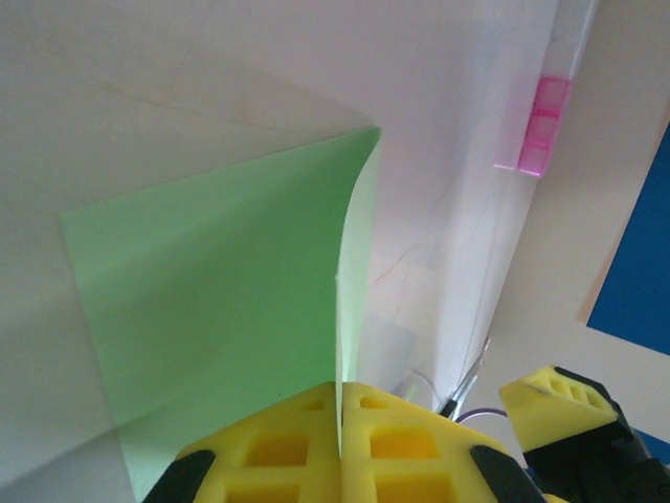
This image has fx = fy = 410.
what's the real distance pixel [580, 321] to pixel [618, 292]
6.7 cm
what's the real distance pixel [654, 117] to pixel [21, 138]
69.1 cm
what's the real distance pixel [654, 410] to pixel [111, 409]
74.9 cm
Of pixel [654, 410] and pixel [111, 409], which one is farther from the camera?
pixel [654, 410]
